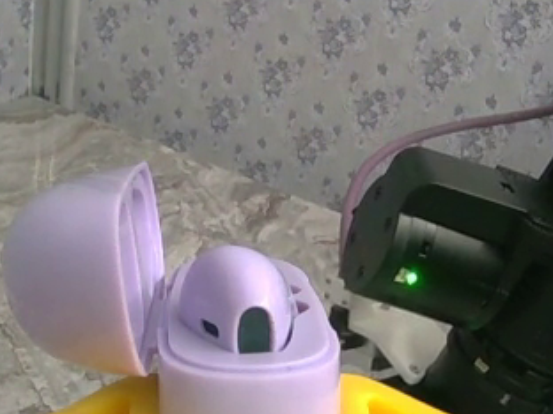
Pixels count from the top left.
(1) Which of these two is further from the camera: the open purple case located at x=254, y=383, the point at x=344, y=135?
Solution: point at x=344, y=135
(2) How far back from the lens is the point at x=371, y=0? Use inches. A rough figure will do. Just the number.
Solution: 28
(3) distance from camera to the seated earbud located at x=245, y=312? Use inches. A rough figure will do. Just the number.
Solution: 3
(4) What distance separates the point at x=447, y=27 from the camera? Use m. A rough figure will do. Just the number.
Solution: 0.70
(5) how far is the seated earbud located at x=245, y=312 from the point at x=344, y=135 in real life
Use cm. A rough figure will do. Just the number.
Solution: 73
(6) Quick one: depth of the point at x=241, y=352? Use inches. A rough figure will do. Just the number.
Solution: 3
